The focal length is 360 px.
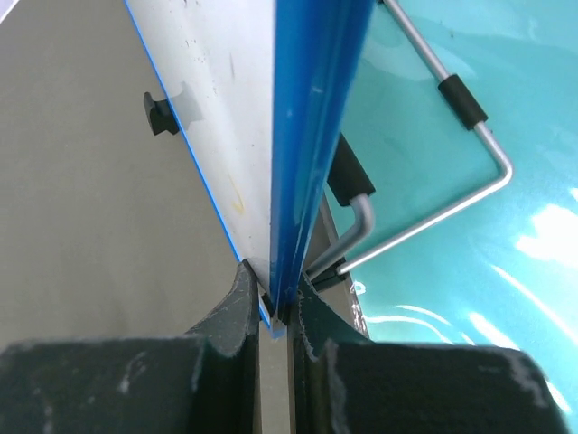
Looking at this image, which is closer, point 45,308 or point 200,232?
point 200,232

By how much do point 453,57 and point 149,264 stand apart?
0.247 m

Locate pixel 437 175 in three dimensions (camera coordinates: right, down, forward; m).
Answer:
(0.075, -0.022, 0.177)

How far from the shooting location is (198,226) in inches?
9.95

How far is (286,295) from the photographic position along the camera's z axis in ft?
0.343

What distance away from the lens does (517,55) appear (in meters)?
0.158

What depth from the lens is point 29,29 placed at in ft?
1.082

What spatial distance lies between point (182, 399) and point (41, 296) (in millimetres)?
409

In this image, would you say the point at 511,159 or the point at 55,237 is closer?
the point at 511,159

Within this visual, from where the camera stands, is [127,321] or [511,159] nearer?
[511,159]

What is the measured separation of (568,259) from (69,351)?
190 mm

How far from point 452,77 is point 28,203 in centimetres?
39.1

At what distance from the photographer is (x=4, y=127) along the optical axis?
362 millimetres

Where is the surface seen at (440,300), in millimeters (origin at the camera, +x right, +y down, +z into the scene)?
(78, 42, 182)

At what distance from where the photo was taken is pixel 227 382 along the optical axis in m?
0.045

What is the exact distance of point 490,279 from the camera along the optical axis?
0.170 meters

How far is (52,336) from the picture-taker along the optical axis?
351 millimetres

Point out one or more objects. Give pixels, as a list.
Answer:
- wire stand [433,217]
